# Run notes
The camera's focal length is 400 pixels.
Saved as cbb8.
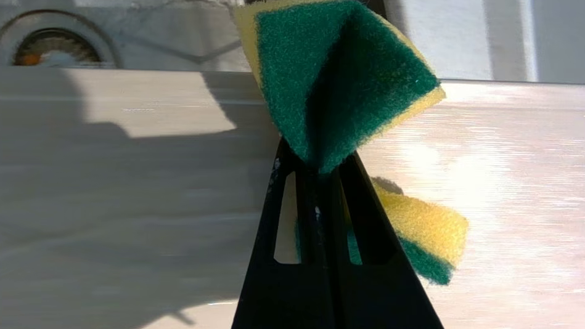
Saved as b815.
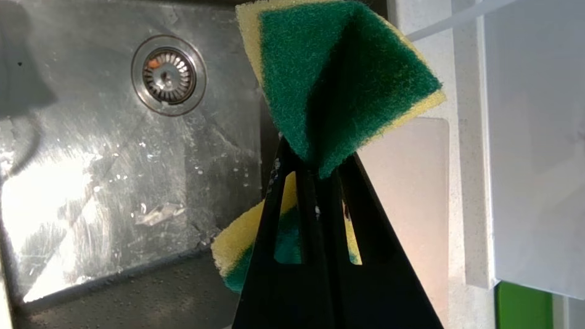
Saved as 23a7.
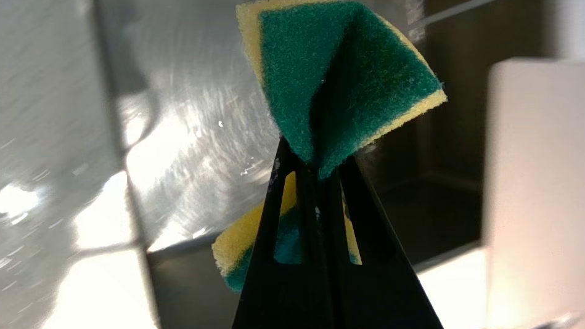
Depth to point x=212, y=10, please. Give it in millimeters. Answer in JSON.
{"value_mm": 492}
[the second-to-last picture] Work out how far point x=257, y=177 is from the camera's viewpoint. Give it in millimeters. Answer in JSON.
{"value_mm": 645}
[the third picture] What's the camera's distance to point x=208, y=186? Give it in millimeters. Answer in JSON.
{"value_mm": 507}
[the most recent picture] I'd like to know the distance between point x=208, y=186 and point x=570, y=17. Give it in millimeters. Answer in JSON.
{"value_mm": 458}
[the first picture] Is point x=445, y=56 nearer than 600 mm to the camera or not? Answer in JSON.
{"value": true}
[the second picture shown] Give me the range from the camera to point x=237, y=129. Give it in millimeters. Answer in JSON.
{"value_mm": 623}
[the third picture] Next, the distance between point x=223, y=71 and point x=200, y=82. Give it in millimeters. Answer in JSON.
{"value_mm": 33}
